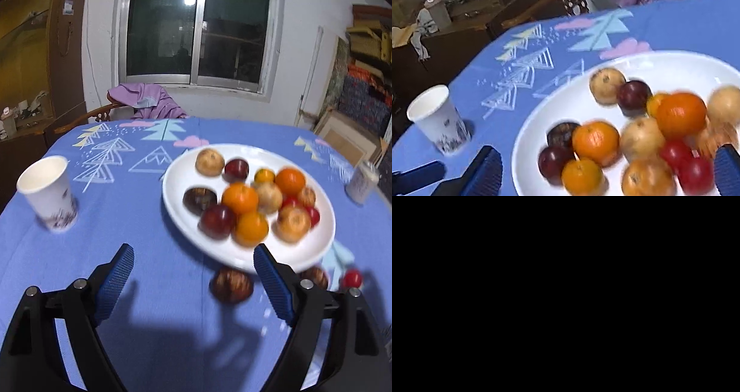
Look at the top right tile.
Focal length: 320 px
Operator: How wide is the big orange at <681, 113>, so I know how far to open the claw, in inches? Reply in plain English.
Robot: 1.8 inches
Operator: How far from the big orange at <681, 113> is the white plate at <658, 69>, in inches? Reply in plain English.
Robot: Somewhere around 5.2 inches.
